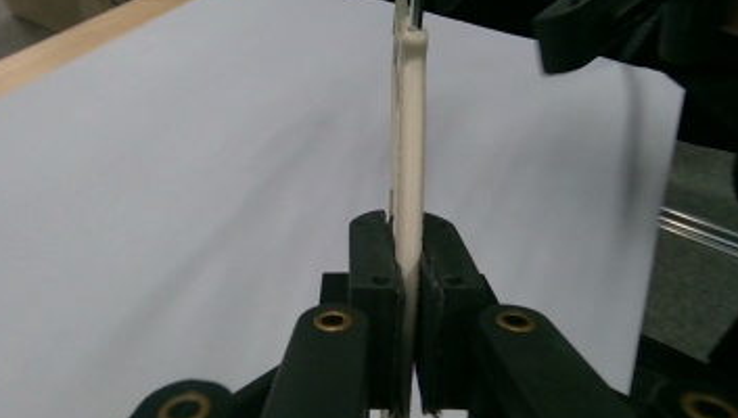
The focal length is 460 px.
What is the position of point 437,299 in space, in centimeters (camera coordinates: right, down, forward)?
(1.2, 1.6, 7.9)

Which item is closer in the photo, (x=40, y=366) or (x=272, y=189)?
(x=40, y=366)

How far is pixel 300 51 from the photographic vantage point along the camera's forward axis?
1.446 feet

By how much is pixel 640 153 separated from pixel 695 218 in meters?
1.05

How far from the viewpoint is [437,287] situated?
0.08m

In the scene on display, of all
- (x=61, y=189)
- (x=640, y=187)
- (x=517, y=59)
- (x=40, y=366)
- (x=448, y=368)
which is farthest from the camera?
(x=517, y=59)

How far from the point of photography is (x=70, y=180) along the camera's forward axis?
1.008 ft

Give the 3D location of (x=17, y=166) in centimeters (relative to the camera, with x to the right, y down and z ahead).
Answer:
(-25.2, -3.1, 31.4)

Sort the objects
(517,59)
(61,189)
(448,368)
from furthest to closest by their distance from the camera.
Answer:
1. (517,59)
2. (61,189)
3. (448,368)

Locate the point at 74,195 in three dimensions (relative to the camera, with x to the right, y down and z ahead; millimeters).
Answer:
(-200, -9, 298)

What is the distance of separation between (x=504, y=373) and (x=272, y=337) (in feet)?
0.64

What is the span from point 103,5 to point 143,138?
1.46 meters

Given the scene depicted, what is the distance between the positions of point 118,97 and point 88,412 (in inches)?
10.59

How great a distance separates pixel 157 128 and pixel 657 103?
42.1 centimetres

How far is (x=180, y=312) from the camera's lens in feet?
0.80

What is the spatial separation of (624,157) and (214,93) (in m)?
0.33

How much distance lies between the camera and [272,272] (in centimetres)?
26.5

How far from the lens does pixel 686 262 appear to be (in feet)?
3.67

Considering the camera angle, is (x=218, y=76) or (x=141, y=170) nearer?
(x=141, y=170)

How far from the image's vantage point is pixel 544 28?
143 mm

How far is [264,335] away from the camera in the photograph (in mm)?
238

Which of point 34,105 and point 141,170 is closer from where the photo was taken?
point 141,170

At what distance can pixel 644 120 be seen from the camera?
38.7 cm
